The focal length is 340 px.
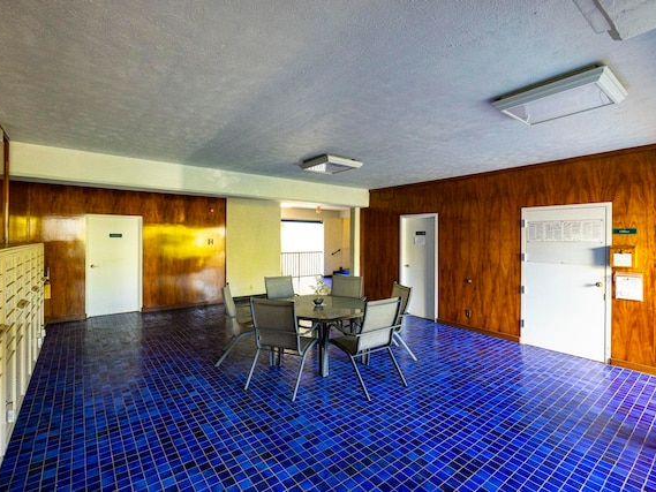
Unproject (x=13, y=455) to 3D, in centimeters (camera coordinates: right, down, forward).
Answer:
(-204, 136, 212)

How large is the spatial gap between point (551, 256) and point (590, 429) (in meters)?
2.48

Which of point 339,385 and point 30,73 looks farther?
point 339,385

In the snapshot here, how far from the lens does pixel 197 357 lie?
13.1 ft

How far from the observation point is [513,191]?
4.95 meters

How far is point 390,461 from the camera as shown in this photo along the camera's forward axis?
2196mm

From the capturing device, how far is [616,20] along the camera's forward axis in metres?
1.49

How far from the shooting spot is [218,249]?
23.6 ft

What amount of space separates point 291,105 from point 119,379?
122 inches

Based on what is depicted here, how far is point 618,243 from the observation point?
403cm

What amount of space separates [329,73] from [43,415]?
3.35m

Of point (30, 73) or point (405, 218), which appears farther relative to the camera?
point (405, 218)

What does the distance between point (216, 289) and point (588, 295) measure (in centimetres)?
629

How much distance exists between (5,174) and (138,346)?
8.05ft

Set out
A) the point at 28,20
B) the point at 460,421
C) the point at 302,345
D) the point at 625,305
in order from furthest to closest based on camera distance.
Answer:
the point at 625,305, the point at 302,345, the point at 460,421, the point at 28,20

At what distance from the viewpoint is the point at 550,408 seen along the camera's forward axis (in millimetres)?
2973

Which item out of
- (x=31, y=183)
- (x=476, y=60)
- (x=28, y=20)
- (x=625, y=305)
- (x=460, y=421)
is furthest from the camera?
(x=31, y=183)

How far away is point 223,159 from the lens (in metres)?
4.38

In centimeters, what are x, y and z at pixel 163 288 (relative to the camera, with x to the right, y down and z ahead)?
(-323, 83, 649)

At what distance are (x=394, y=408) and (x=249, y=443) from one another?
124 cm

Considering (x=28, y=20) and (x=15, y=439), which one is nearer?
(x=28, y=20)

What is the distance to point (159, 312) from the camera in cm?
630

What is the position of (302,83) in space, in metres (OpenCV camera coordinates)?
(-0.17, -1.09, 2.27)
